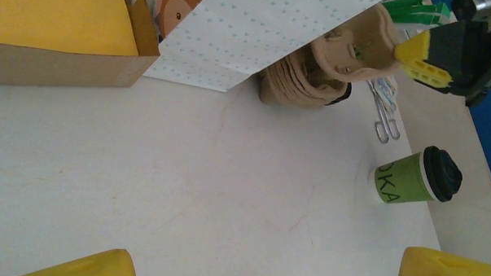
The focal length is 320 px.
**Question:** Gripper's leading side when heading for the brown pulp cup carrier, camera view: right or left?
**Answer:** right

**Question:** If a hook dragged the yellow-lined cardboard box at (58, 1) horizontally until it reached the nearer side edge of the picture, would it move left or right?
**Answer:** left

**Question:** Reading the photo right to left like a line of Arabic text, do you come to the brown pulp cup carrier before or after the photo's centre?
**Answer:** before

